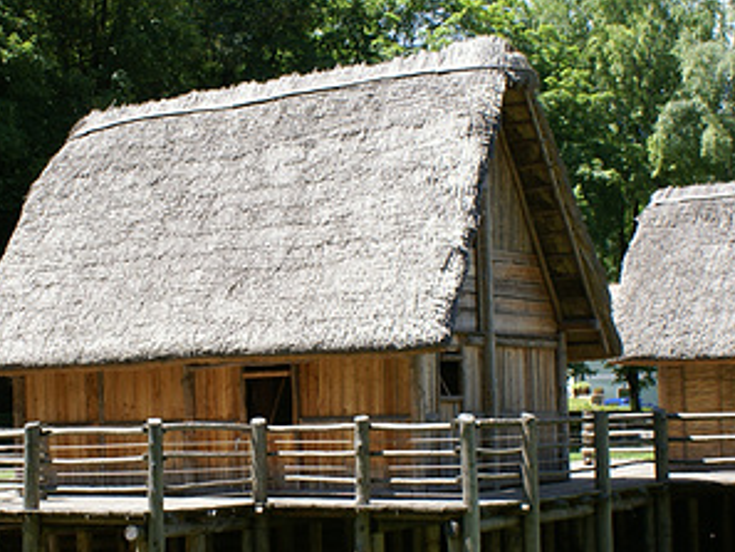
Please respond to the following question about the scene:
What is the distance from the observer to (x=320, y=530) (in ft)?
63.7

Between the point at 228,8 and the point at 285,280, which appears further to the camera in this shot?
the point at 228,8

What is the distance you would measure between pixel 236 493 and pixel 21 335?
13.9ft

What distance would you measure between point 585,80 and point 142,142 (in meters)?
24.1

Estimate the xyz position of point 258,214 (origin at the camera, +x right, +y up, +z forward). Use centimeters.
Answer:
(-159, 90, 2080)

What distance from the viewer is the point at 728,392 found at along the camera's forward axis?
2515 cm

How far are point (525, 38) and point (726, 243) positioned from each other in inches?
777

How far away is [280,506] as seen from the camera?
1793 centimetres

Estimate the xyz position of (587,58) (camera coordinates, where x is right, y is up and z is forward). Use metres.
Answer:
(6.76, 6.72, 45.24)

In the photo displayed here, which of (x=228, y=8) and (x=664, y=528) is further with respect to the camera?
(x=228, y=8)

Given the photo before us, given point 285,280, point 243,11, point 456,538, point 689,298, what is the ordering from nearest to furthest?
point 456,538 → point 285,280 → point 689,298 → point 243,11

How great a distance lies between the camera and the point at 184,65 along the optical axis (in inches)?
1570

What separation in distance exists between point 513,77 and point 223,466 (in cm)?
690

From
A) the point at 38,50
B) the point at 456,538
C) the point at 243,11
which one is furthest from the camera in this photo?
the point at 243,11

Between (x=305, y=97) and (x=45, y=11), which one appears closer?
(x=305, y=97)

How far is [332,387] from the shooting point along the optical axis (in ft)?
64.4

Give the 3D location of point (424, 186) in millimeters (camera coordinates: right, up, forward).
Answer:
(764, 1211, 19681)

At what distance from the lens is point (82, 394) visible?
841 inches

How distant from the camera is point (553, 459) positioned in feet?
73.3

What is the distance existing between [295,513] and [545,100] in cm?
2661

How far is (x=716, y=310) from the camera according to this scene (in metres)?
24.8

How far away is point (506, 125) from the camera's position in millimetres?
21356

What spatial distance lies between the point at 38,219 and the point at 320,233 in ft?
18.8
